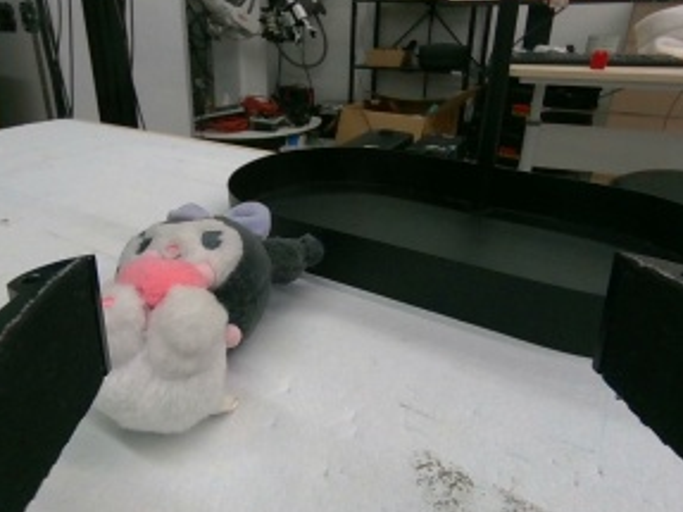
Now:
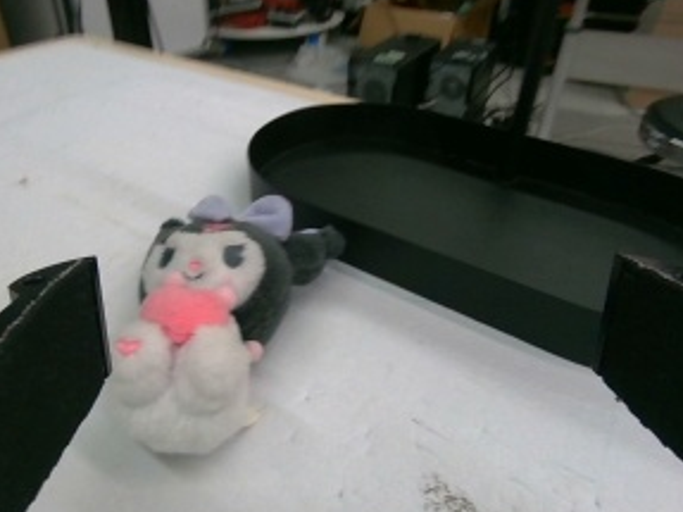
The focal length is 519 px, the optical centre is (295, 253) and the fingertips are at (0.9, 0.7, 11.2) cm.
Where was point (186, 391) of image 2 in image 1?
[159, 349]
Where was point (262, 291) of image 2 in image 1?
[241, 272]
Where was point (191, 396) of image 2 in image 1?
[164, 354]
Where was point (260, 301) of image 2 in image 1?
[239, 282]
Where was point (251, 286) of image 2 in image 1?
[229, 267]
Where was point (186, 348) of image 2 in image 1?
[160, 307]
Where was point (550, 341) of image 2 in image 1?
[541, 334]
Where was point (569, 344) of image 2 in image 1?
[563, 333]
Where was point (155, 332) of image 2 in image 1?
[129, 290]
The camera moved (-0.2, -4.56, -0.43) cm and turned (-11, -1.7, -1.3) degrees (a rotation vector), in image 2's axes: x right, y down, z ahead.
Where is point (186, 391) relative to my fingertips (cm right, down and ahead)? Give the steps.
In image 1: (159, 349)
Lens distortion: small
With the camera's turn undone = (159, 349) rotated by (11, 1.7, 1.3) degrees = (176, 245)
Parallax in y = 245 - 391 = -146 px
Pixels from centre = 245 - 253 = -8 px
Depth = (focal length · move down - pixels from centre · move ahead) / parallax = (519 · (-4.56) - (-8) · (-0.43)) / (-146) = (-2366.64 - 3.44) / (-146) = -2370.08 / (-146) = 16.2 cm
Right of the camera = (x - centre x) · depth / focal length = (186 - 295) · 16.2 / 519 = -3.4 cm
Down from the camera = (y - centre y) · depth / focal length = (391 - 253) · 16.2 / 519 = 4.3 cm
Offset = (right, down, depth) - fingertips = (-3.4, 4.3, 16.2) - (0.9, 0.7, 11.2) = (-4.3, 3.6, 5.0) cm
If I closed now, would that point be between the fingertips? no
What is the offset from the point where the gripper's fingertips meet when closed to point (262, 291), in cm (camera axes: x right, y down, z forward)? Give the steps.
In image 1: (241, 272)
Lens distortion: small
With the camera's turn undone = (241, 272) rotated by (11, 1.7, 1.3) degrees = (257, 171)
Parallax in y = 171 - 291 = -120 px
Pixels from centre = 171 - 253 = -82 px
Depth = (focal length · move down - pixels from centre · move ahead) / parallax = (519 · (-4.56) - (-82) · (-0.43)) / (-120) = (-2366.64 - 35.26) / (-120) = -2401.9 / (-120) = 20.0 cm
Right of the camera = (x - centre x) · depth / focal length = (262 - 295) · 20.0 / 519 = -1.3 cm
Down from the camera = (y - centre y) · depth / focal length = (291 - 253) · 20.0 / 519 = 1.5 cm
Offset = (right, down, depth) - fingertips = (-1.3, 1.5, 20.0) - (0.9, 0.7, 11.2) = (-2.2, 0.8, 8.8) cm
If I closed now, would that point be between the fingertips? no
